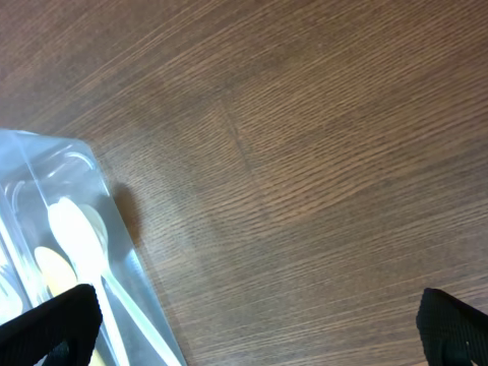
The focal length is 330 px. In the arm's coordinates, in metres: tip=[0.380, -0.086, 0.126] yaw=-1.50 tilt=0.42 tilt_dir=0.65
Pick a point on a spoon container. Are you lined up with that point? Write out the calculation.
Spoon container: pixel (27, 234)
Going straight down, the gripper lands at: (306, 216)
Gap right in the image ≈ -0.251 m
Gap up in the image ≈ -0.030 m
Image right, in the arm's axes = (cos(yaw), sin(yaw)) = (cos(-1.50), sin(-1.50)) = (0.071, -0.997)
Image up, in the arm's axes = (-sin(yaw), cos(yaw)) = (0.997, 0.071)
Move = gap right × image right + gap up × image up = -0.251 × (0.071, -0.997) + (-0.030) × (0.997, 0.071) = (-0.048, 0.248) m
Goal = tip + move = (0.380, -0.086) + (-0.048, 0.248) = (0.332, 0.162) m
Length of the move = √((-0.048)² + 0.248²) = 0.253 m
Lined up (within 0.02 m)? 0.253 ≥ 0.02, so no
